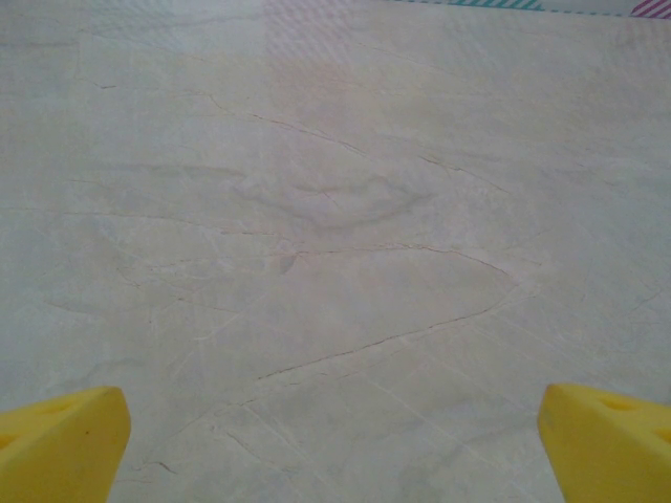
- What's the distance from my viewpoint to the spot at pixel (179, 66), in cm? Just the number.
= 27.5
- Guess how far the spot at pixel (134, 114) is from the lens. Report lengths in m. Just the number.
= 0.241
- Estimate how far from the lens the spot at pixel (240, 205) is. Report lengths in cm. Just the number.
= 20.1
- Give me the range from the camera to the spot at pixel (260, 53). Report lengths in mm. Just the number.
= 290
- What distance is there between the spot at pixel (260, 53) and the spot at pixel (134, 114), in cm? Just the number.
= 10.1
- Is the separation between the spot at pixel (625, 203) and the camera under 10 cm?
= No.
